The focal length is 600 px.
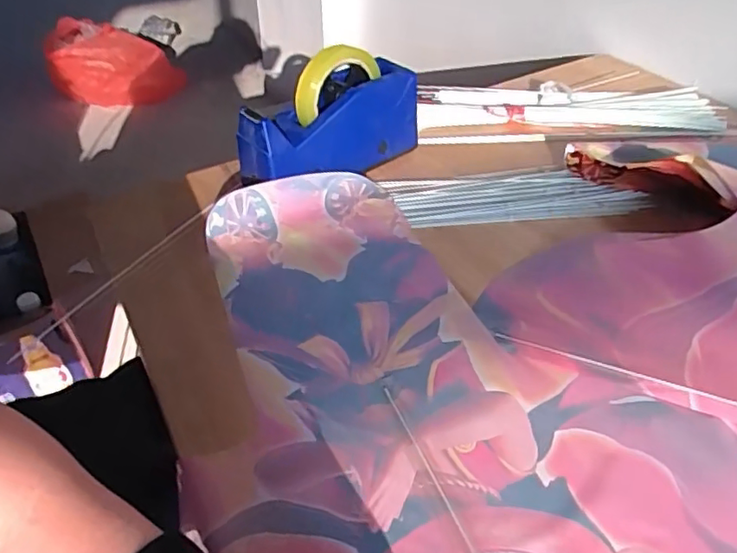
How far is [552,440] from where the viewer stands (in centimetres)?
41.1

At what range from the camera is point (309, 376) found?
45.8 centimetres

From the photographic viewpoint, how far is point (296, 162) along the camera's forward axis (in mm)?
597

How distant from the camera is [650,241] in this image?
0.53 meters

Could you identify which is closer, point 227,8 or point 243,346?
point 243,346

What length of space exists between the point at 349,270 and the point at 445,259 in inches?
3.55

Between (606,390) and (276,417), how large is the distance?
240mm

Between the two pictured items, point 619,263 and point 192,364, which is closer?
point 192,364

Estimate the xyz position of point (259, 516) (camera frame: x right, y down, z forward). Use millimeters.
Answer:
(-68, 151, 375)

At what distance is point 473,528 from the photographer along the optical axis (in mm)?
365

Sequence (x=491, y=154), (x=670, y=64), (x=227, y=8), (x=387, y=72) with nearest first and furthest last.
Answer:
(x=387, y=72)
(x=491, y=154)
(x=670, y=64)
(x=227, y=8)

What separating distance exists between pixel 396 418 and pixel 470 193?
29.4 centimetres

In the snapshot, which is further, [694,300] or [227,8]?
[227,8]

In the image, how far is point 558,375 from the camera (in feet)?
1.47

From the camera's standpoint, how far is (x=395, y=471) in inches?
15.62

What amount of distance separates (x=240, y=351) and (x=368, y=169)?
0.918 feet

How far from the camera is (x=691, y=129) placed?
0.73 m

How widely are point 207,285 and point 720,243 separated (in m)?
0.44

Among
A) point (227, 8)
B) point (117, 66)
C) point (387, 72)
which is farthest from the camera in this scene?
point (227, 8)

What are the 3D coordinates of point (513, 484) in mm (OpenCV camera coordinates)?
(94, 135, 388)

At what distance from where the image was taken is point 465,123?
2.465 feet

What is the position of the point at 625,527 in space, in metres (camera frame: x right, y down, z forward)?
(0.157, 0.154, 0.365)

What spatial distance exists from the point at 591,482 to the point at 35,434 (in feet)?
1.06
